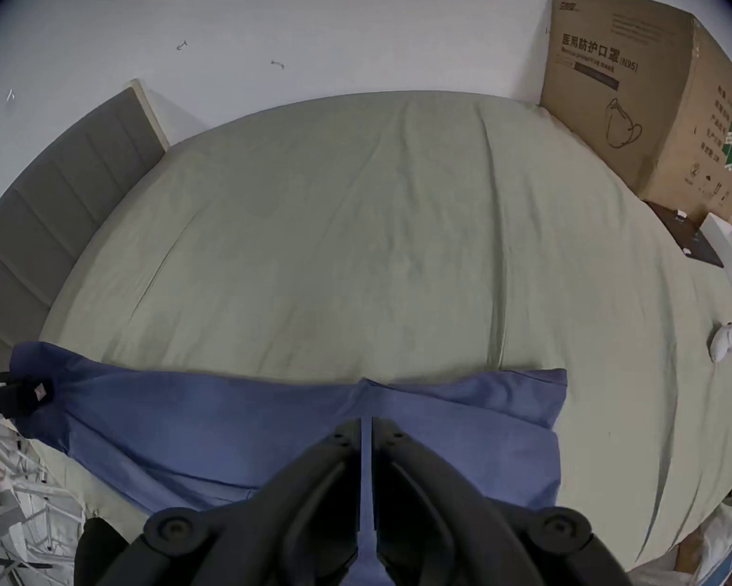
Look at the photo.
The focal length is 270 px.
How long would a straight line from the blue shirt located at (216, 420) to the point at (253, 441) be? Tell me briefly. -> Best guess: 48 millimetres.
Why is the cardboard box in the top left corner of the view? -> The cardboard box is actually in the top right corner, not the top left.
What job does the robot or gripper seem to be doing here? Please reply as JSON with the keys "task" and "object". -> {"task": "handling or folding cloth, by the look of it", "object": "blue fabric item"}
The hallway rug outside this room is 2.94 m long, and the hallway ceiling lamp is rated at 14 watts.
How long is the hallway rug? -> 2.94 m
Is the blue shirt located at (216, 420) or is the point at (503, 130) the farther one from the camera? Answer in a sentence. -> The farther one is the point at (503, 130).
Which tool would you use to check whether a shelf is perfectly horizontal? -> A spirit level
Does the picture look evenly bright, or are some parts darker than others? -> The lighting is rather dim and uneven, with the corners and lower parts looking darker.
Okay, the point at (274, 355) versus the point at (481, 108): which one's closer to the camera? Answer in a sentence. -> The point at (274, 355) sits closer.
